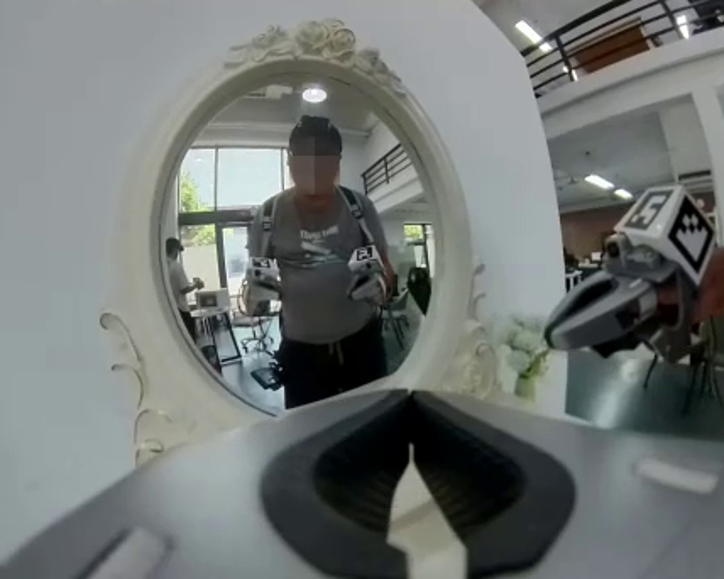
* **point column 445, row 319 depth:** 478 mm.
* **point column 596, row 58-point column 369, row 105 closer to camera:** Point column 369, row 105.
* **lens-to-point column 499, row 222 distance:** 547 mm.
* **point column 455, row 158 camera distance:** 468 mm.
